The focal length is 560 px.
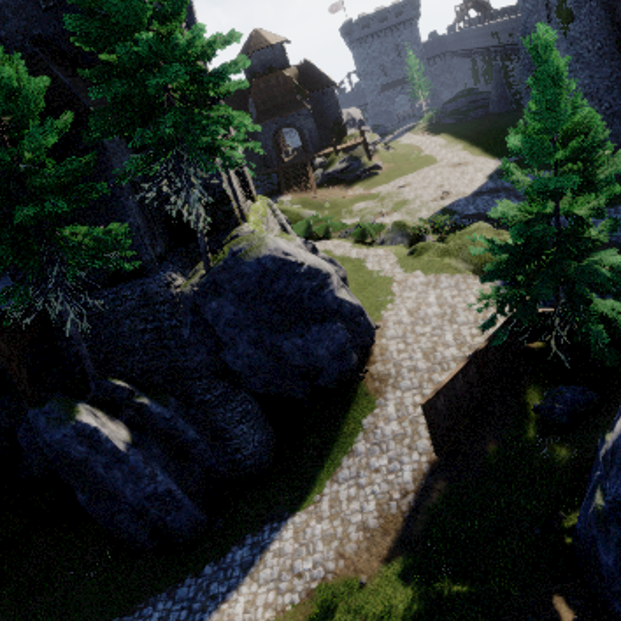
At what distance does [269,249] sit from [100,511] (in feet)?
35.2

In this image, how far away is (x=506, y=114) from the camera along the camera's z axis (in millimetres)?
67708

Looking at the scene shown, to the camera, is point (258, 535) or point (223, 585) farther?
point (258, 535)

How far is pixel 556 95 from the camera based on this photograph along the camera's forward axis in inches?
631

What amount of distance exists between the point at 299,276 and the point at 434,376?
620 cm

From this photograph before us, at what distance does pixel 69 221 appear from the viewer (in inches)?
781

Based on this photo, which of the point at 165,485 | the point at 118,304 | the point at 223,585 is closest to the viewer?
the point at 223,585

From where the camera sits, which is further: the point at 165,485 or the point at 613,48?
the point at 613,48

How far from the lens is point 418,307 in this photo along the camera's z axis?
79.6 ft

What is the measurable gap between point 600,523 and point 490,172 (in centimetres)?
3797

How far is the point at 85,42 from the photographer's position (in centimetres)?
1541

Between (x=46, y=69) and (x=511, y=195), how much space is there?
31.7 m

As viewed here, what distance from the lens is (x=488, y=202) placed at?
40130 millimetres

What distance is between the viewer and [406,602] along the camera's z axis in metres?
15.1

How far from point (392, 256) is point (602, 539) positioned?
62.3 feet

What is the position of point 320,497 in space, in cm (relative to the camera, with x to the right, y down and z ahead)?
(22, 611, 1884)

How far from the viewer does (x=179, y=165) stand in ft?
55.5

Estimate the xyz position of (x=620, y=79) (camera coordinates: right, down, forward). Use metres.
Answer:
(21.99, -16.68, 42.15)

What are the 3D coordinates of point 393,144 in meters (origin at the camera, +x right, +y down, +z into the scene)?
(10.43, -21.54, 73.14)

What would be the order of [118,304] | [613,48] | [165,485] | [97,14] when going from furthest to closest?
[613,48] > [118,304] > [165,485] > [97,14]

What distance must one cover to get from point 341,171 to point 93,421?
4304 cm

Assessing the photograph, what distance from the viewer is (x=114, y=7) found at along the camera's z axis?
13.7m

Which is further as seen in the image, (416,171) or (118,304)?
(416,171)
